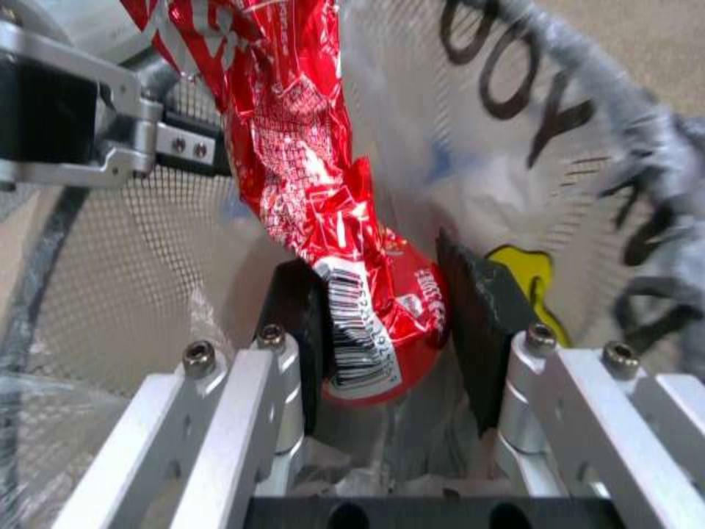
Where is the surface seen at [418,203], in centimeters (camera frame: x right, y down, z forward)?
(4.0, -2.8, 22.0)

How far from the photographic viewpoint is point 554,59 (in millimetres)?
145

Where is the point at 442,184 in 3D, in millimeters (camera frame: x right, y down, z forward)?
(51, -35, 206)

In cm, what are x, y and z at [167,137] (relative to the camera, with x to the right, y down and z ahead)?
(-8.3, -4.3, 15.9)

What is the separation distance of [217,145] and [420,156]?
11.1 centimetres

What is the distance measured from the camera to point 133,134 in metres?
0.15

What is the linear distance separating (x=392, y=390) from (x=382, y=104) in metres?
0.14

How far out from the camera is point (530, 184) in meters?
0.16

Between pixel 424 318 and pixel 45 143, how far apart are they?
13.8cm

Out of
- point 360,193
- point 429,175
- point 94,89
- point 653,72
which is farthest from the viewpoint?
point 653,72

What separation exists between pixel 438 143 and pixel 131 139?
0.15 m

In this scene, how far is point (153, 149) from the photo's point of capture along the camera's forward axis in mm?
155

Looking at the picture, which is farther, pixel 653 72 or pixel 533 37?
pixel 653 72

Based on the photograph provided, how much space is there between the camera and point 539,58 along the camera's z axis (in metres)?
0.15

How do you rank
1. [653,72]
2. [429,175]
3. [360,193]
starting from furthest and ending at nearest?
[653,72], [429,175], [360,193]

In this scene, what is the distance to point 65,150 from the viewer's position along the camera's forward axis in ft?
0.43

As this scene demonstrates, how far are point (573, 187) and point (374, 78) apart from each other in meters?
0.11

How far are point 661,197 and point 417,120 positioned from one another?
0.11 metres

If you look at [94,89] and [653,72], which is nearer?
[94,89]

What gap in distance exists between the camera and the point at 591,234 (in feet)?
0.48

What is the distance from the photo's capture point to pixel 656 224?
12.6 centimetres

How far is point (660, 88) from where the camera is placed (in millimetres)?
672

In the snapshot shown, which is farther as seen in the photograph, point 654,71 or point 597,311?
point 654,71
